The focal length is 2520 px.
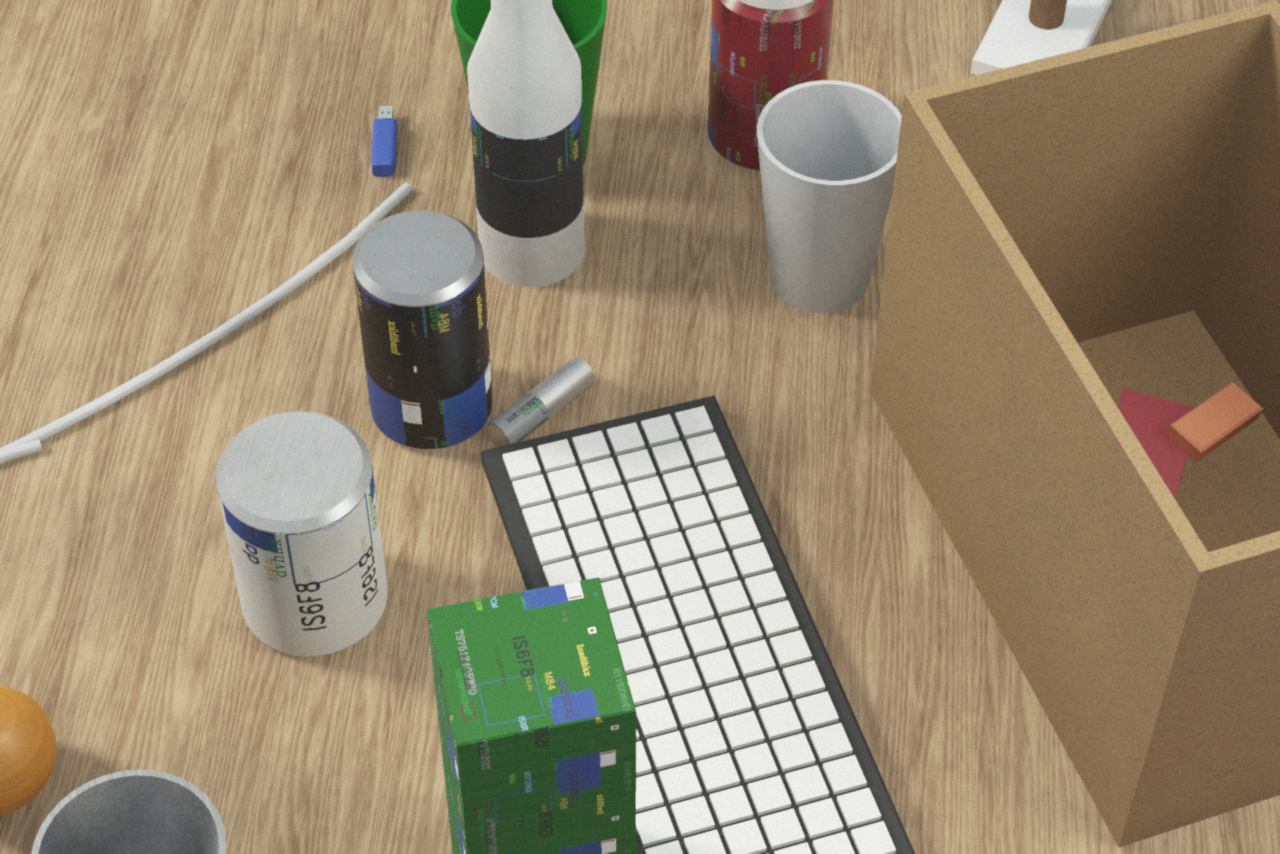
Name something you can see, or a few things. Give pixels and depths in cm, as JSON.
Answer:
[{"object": "can", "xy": [303, 532], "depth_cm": 117.8}, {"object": "plug", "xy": [384, 143], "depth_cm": 147.8}]

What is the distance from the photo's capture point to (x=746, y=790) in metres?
1.20

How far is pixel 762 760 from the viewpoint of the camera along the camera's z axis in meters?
1.20

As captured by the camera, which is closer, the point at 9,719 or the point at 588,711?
the point at 588,711

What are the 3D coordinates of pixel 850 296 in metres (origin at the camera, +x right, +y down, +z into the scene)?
(0.117, -0.073, 1.403)

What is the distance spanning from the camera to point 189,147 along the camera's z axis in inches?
58.70

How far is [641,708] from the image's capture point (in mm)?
1221

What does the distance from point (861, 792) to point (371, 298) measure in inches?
13.51

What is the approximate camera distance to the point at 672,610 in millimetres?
1262

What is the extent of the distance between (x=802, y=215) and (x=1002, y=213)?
4.47 inches

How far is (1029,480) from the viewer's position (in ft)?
3.87

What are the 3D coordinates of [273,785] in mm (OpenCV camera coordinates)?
(-176, 172, 1213)

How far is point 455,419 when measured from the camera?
1.33m

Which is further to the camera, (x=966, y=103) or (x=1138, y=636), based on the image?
(x=966, y=103)

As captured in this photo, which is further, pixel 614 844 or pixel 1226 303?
pixel 1226 303

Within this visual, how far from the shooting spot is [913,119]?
1.20 metres

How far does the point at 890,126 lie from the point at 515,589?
12.68 inches

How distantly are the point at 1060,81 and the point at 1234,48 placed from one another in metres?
0.10
